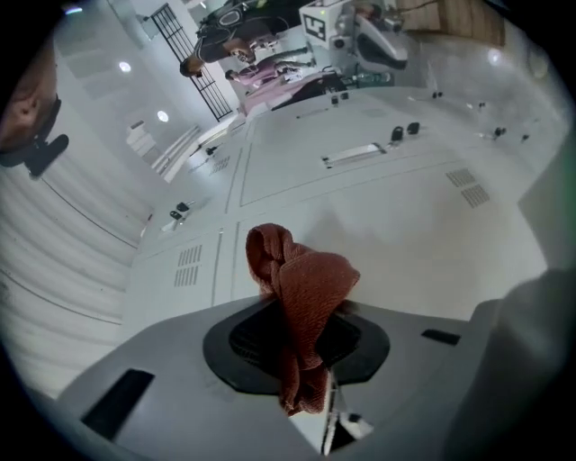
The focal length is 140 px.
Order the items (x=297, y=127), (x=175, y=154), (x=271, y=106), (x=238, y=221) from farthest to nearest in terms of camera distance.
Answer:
1. (x=175, y=154)
2. (x=271, y=106)
3. (x=297, y=127)
4. (x=238, y=221)

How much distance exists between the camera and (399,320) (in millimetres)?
54

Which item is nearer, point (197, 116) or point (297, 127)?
point (297, 127)

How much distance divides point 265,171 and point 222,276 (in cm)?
19.9

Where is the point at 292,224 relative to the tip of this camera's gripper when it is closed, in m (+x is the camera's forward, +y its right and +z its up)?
(0.062, -0.005, 0.059)

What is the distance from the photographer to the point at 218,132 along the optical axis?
4.430m

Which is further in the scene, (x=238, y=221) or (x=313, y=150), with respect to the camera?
(x=313, y=150)

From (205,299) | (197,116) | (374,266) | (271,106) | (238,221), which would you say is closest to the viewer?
(374,266)

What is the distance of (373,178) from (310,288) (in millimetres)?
173

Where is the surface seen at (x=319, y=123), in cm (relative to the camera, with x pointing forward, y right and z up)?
(29.4, 7.6, 27.2)

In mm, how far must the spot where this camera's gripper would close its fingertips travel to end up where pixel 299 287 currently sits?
19

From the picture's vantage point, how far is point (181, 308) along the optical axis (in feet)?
0.526

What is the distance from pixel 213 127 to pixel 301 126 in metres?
6.627

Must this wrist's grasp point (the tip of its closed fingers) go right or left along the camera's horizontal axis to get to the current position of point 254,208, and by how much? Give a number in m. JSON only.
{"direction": "left", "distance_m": 0.063}

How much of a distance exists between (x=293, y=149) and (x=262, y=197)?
0.136 m

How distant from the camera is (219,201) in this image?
253 millimetres

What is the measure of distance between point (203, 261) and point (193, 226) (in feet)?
0.325

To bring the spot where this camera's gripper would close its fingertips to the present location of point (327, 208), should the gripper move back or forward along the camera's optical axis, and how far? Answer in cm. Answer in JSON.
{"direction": "forward", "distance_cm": 5.8}

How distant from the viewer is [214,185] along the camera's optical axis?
29.8cm

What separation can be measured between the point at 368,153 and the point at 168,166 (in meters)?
5.126

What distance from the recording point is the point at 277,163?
250 millimetres

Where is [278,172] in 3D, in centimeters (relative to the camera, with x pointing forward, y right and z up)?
(23.4, -2.0, 10.3)

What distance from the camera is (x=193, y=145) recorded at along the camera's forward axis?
4328 mm

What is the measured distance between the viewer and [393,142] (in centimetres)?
16.9

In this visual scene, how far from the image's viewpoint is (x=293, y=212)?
180mm

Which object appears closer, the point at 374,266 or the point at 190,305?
the point at 374,266

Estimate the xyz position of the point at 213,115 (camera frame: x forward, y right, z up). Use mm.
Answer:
(4131, -3078, 4623)
